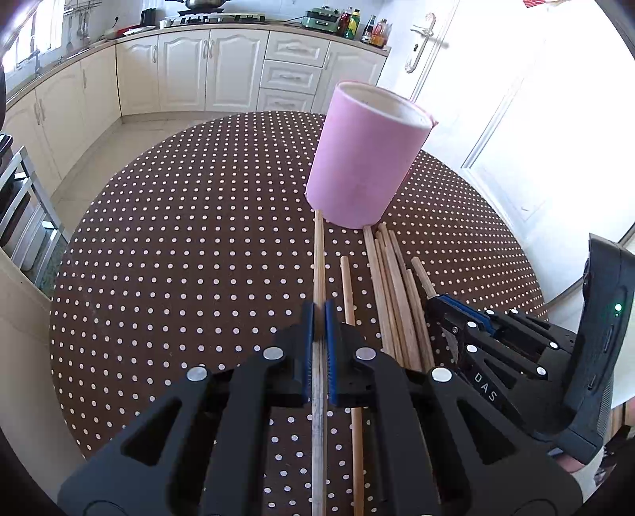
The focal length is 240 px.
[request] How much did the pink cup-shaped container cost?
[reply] The photo can't tell you its price.
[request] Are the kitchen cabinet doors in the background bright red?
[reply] No, they're white.
[request] How much distance separates the camera from the spot at pixel (466, 192)?
[reply] 30.9 cm
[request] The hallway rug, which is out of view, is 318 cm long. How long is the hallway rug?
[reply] The hallway rug is 318 cm long.
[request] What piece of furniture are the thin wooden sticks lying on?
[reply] Table
